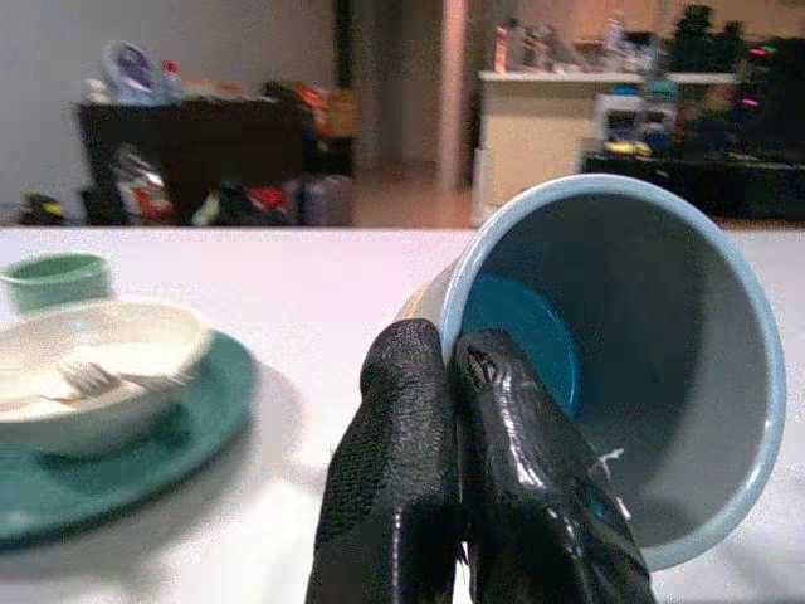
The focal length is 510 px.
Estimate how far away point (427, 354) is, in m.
0.08
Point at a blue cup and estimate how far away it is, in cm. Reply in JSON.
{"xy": [628, 378], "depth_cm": 14.4}
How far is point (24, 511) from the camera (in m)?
0.26
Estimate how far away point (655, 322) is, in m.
0.13
